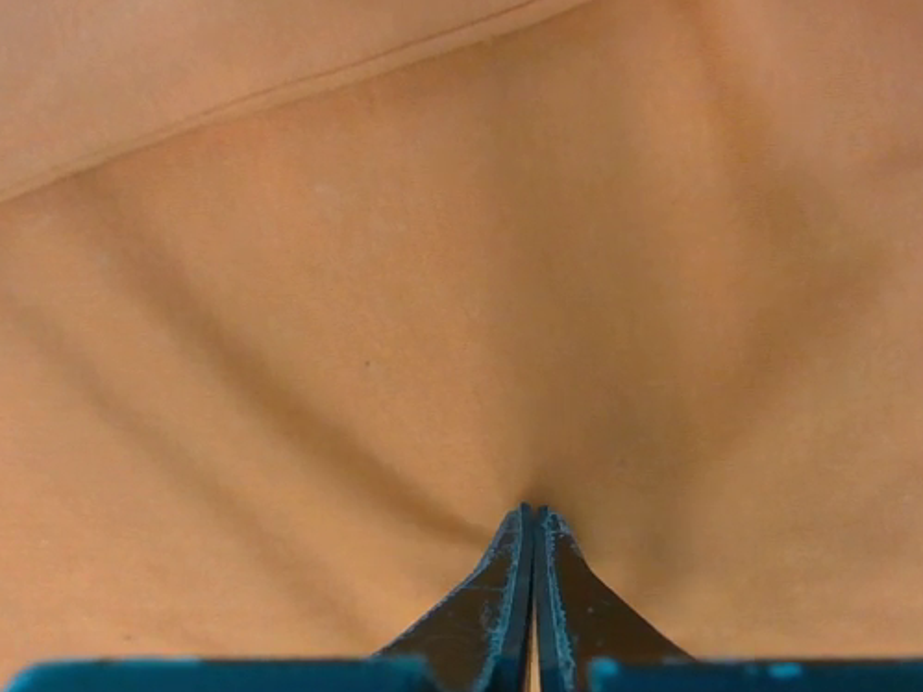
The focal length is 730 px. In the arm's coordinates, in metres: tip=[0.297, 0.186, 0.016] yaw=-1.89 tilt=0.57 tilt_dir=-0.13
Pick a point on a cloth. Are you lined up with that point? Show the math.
Cloth: pixel (746, 276)
Going straight down, the gripper lands at: (534, 528)
Offset right in the picture ≈ 0.039 m
Offset up in the picture ≈ 0.051 m
Picture right, in the arm's axes = (cos(yaw), sin(yaw)) = (cos(-1.89), sin(-1.89)) = (-0.314, -0.949)
Picture up, in the arm's axes = (-sin(yaw), cos(yaw)) = (0.949, -0.314)
Move = offset right × picture right + offset up × picture up = 0.039 × (-0.314, -0.949) + 0.051 × (0.949, -0.314) = (0.036, -0.053) m
Target = tip + move = (0.297, 0.186) + (0.036, -0.053) = (0.333, 0.133) m
Distance to move = √(0.036² + (-0.053)²) = 0.064 m
Lined up (within 0.02 m)? 0.064 ≥ 0.02, so no
